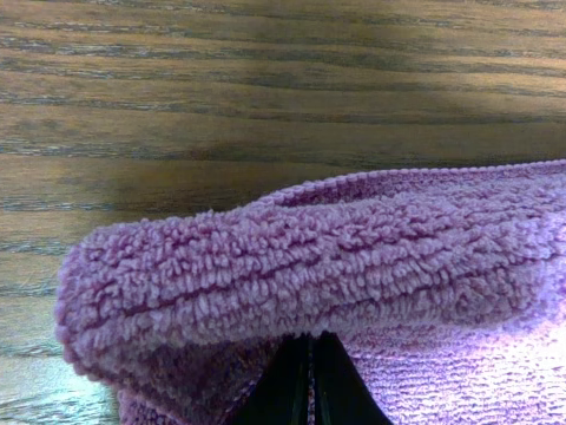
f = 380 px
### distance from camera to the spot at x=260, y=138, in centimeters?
9.6 centimeters

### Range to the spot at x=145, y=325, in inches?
2.8 inches

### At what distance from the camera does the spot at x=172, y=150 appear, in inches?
3.7 inches

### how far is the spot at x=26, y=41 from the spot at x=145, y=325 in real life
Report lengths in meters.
0.068 meters

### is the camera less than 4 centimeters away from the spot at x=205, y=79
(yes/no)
no

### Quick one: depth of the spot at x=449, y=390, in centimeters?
10.0 centimeters

